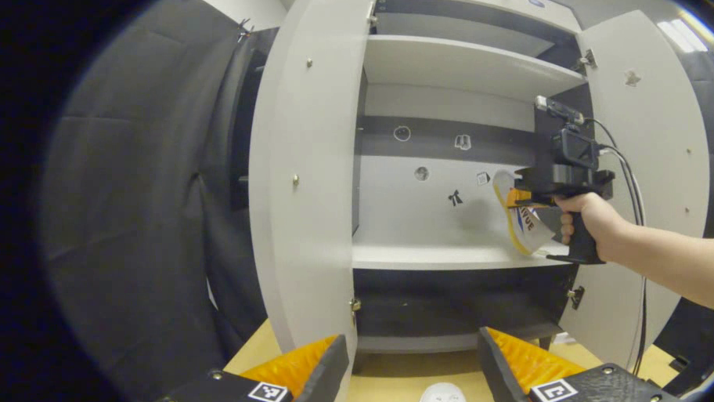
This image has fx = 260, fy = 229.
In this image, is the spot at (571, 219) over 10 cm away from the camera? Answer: Yes
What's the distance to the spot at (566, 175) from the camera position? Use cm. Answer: 21.0
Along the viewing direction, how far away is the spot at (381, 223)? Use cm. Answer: 66.2
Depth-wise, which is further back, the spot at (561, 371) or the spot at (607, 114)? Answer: spot at (607, 114)
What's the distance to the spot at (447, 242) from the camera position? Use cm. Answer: 50.3
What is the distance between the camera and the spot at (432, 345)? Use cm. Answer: 39.2
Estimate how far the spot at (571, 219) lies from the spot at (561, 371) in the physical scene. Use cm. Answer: 25.4
